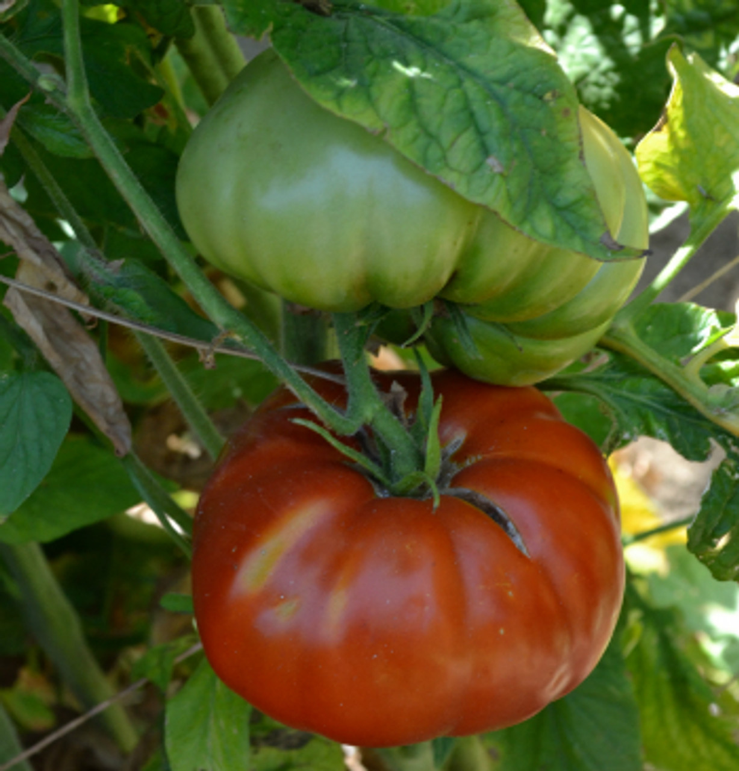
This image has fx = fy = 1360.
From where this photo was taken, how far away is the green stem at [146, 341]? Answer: Approx. 13.5 in
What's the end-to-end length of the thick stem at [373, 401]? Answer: Approx. 1.6 in
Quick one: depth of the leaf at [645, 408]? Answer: Approx. 13.8 in
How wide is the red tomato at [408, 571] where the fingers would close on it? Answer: Approx. 3.7 in
